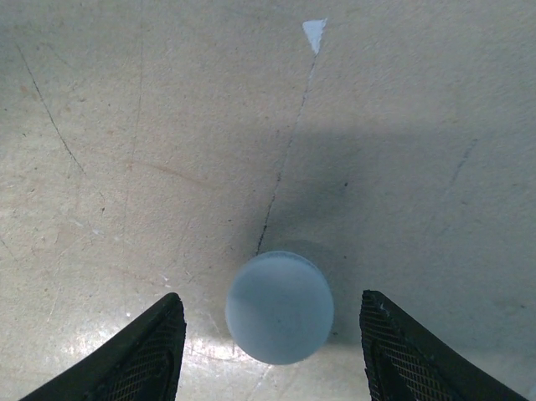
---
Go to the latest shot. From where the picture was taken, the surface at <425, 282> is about 4.9 in away.
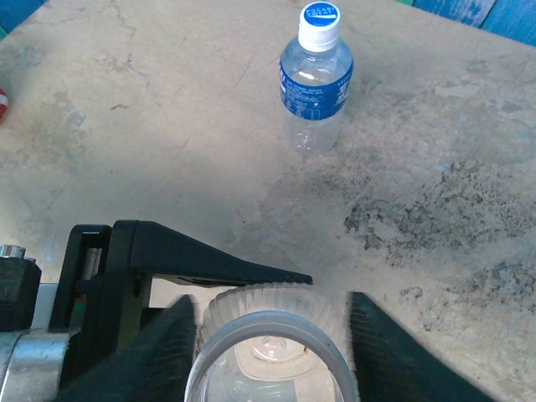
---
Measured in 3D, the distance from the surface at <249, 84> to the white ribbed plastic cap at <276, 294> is 13.6 in.
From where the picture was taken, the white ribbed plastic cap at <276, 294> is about 5.2 in away.
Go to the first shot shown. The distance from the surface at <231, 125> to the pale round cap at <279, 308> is 2.8 in.
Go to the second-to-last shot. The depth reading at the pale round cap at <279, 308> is 4.5 in.
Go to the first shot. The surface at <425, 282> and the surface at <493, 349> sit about 1.4 in from each other.
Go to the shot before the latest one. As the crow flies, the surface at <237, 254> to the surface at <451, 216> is 3.3 in.
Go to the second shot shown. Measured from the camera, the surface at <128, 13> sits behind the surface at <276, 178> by 5.0 in.
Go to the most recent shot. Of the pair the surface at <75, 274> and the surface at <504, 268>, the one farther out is the surface at <504, 268>.
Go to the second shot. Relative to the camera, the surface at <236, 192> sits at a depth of 14.4 in.
